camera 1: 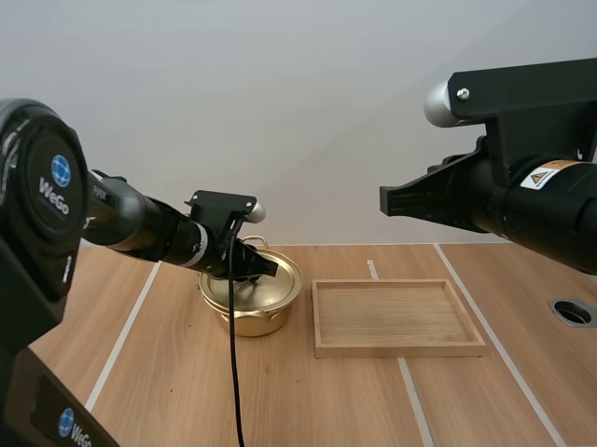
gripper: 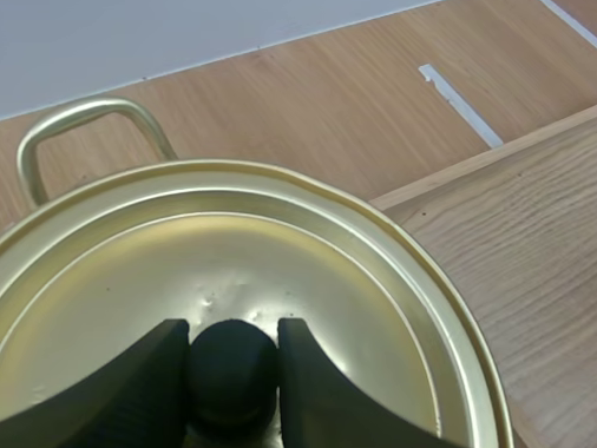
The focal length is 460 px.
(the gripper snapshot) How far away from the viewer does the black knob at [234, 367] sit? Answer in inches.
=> about 4.2 in
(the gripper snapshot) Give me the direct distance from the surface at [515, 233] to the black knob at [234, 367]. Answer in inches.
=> about 8.0 in
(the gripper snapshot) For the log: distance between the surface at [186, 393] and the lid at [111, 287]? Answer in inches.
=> about 1.8 in
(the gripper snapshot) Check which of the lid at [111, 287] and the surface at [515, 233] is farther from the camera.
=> the surface at [515, 233]
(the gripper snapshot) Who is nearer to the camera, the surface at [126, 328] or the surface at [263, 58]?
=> the surface at [126, 328]
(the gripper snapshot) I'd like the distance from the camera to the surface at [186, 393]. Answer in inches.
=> about 4.3 in
